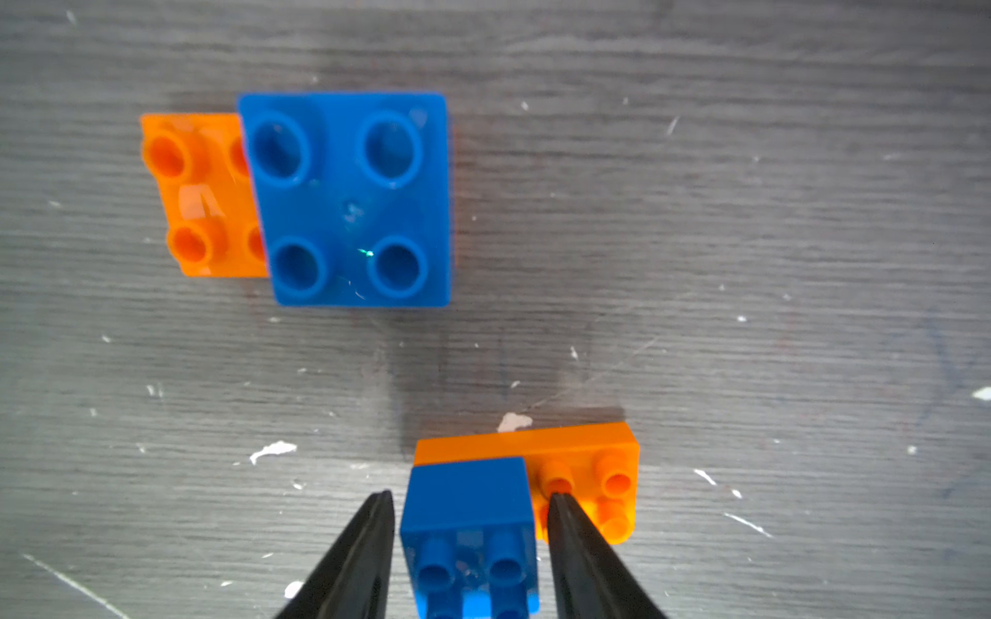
Would a straight-line move of 0.043 m from the gripper's fingertips be enough to reach the orange brick at pixel <191, 149>? Write 1 for yes and 0 for no. Answer: 0
Which horizontal direction does the orange brick at pixel <191, 149> take toward the free blue brick at pixel <466, 530> in this image, right or left? Answer: Right.
Toward the orange brick at pixel <191, 149> in the image: is the free blue brick at pixel <466, 530> moved up or down? Answer: Up.
